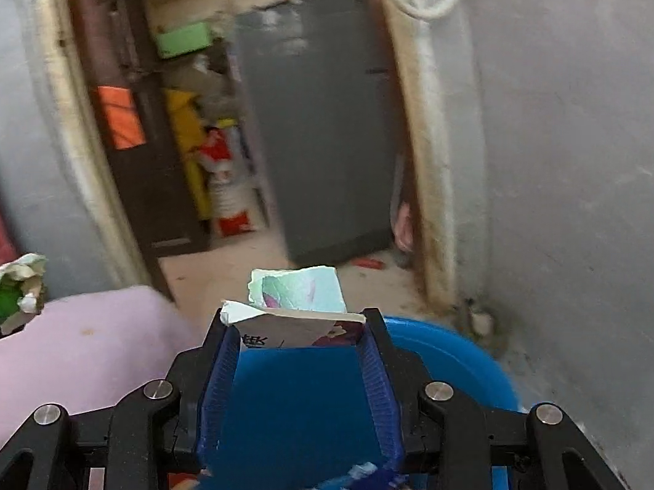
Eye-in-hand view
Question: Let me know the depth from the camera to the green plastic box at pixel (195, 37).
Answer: 161.8 cm

